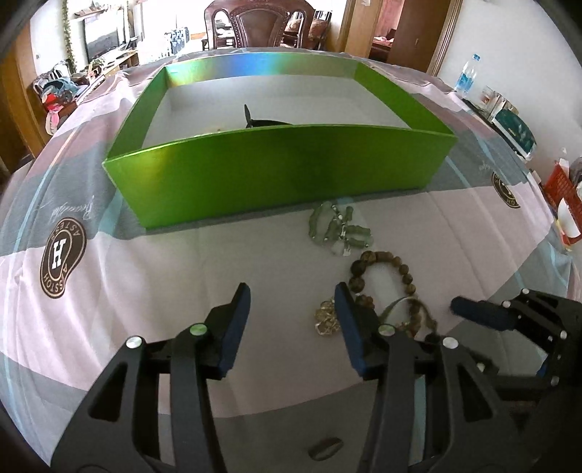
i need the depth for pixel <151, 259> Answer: Pixel <151, 259> sits about 13.7 centimeters away.
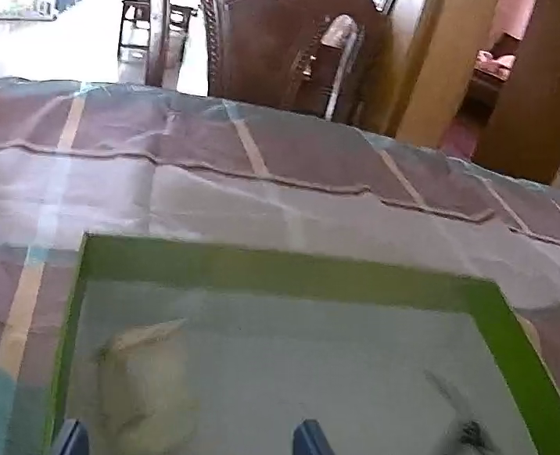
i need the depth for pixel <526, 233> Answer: Pixel <526, 233> sits about 60.8 centimeters away.
